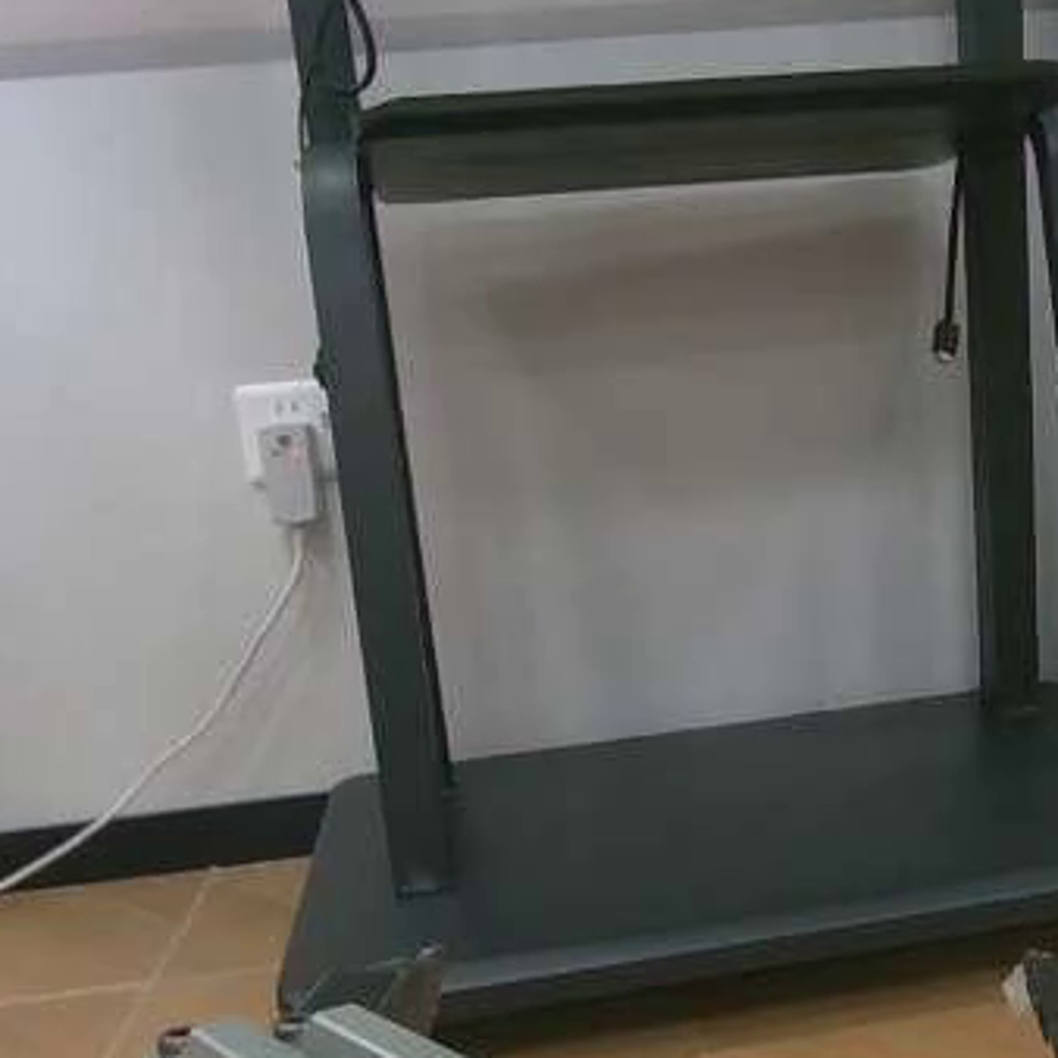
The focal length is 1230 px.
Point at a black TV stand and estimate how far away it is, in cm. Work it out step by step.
Position in the image: (590, 871)
Edges: (807, 76), (807, 959)
Span in pixels = 959 − 76 = 883 px
True span ≈ 56.2 cm
Depth = focal length × true span ÷ span in pixels = 1230 × 56.2 ÷ 883 = 78.3 cm
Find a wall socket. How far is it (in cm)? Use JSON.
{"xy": [264, 405], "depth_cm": 106.3}
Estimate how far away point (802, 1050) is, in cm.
76.4
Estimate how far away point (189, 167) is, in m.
1.016
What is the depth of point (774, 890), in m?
0.800
